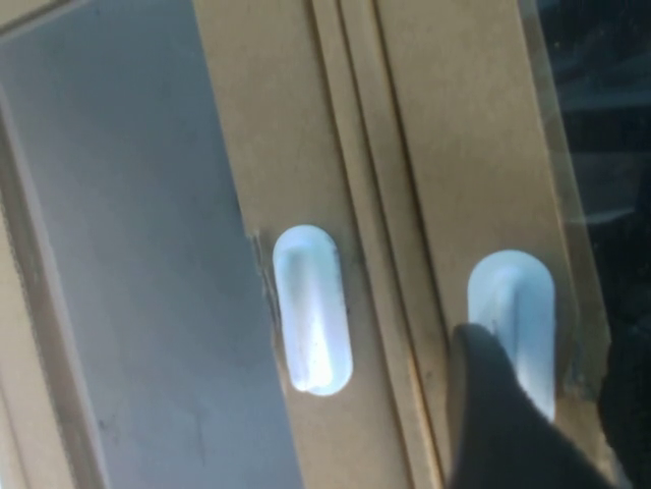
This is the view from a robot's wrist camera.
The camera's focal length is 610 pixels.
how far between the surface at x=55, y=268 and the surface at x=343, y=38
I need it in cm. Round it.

11 centimeters

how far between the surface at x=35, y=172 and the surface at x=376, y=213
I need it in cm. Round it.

11 centimeters

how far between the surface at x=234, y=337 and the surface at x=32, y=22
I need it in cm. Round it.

10 centimeters

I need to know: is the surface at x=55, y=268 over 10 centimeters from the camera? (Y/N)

Y

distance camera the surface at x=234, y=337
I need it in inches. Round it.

Close to 6 inches.

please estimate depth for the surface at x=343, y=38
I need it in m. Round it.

It's 0.13 meters away.

